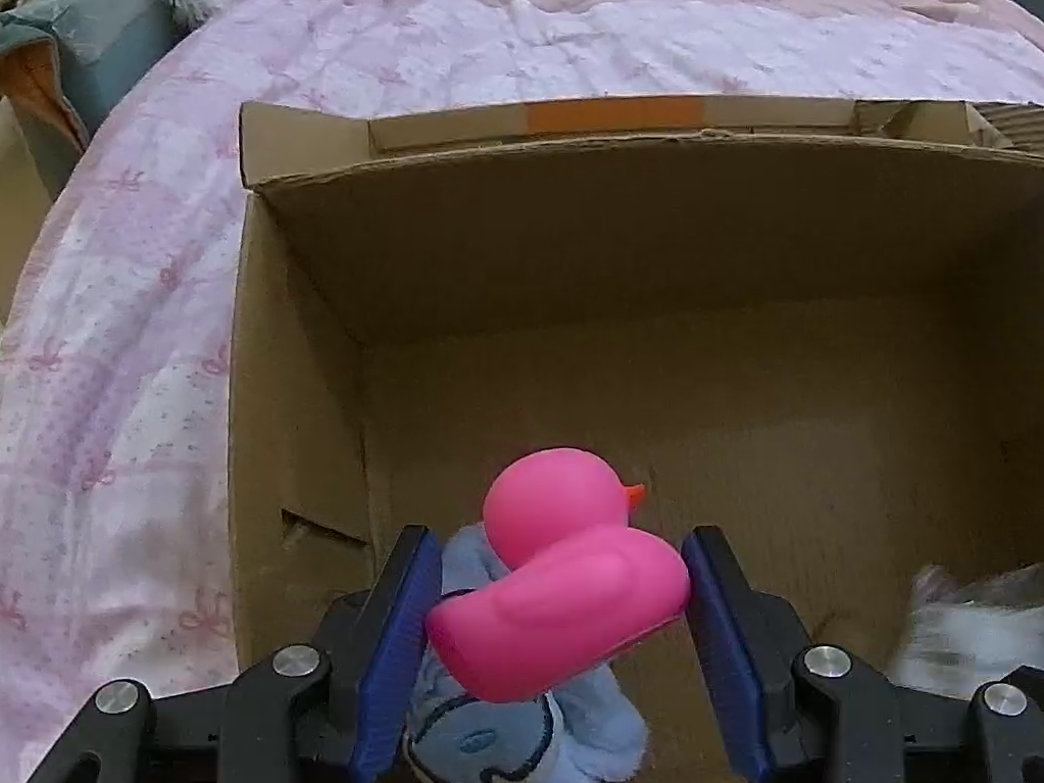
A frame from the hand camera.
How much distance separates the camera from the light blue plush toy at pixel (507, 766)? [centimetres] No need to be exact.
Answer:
~14cm
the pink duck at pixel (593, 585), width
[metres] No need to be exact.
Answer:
~0.04m
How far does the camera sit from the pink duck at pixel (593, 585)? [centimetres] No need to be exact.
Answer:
~10cm
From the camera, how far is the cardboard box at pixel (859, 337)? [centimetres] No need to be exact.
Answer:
~25cm
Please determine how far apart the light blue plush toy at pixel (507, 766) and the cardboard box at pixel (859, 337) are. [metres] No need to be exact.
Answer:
~0.22m
